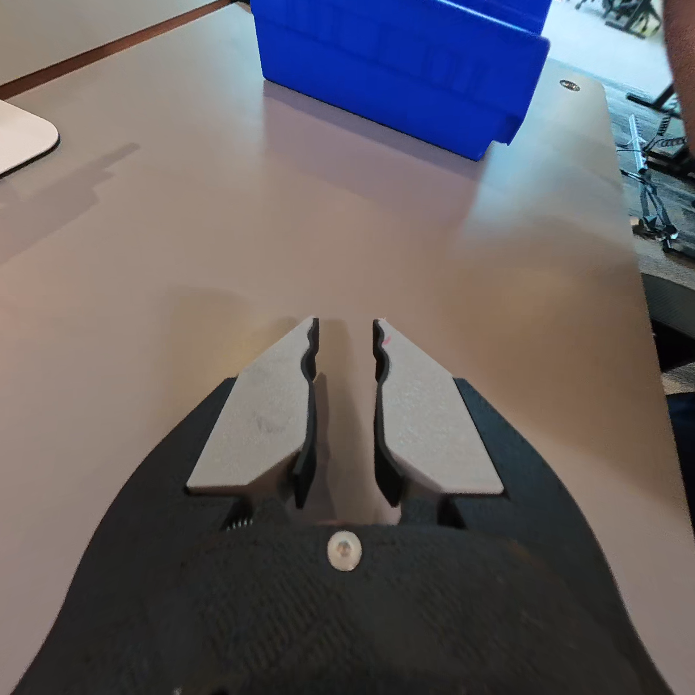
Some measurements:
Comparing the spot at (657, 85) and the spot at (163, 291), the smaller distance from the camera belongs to the spot at (163, 291).
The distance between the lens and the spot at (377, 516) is 6 inches.
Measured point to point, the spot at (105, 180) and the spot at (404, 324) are 10 inches apart.
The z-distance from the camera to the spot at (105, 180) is 9 inches.
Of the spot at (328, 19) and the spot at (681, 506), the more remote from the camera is the spot at (328, 19).
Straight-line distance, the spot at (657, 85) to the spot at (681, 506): 194 inches.
